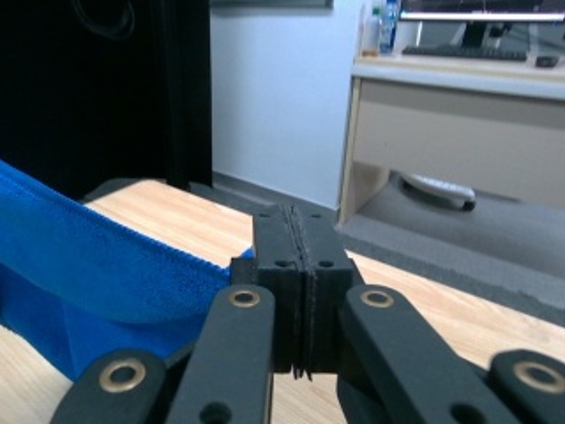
**Question:** What's the range from the camera to the desk at (498, 98)? (in metres) Tell me briefly.
**Answer:** 1.30 m from the camera.

**Question:** How far off is the surface at (129, 113) from whoever took this picture? (in metres) Tell me briefly.
**Answer:** Close to 1.72 m.

**Question:** Work out how far the surface at (246, 131) is from the camera's viewpoint. (in metres) Answer in a sentence.
**Answer:** It's 1.92 m away.

**Question:** How far would I have to move to get from the surface at (433, 340) to the surface at (82, 18) in a straight line? (in metres) Tell me briefly.
**Answer:** Approximately 1.75 m.

**Question:** Please report the distance between the lens and the surface at (433, 340). (in metres) Answer in a sentence.
**Answer:** The surface at (433, 340) sits about 0.06 m away.

**Question:** What distance separates the surface at (564, 186) from the camera? (in metres) Tell me briefly.
**Answer:** 1.30 m or so.

**Question:** What's the depth to the surface at (82, 18)? (in metres) Answer in a sentence.
**Answer:** It's roughly 1.41 m from the lens.

**Question:** Are the camera and the surface at (366, 78) more than 0.8 m apart?
**Answer:** yes

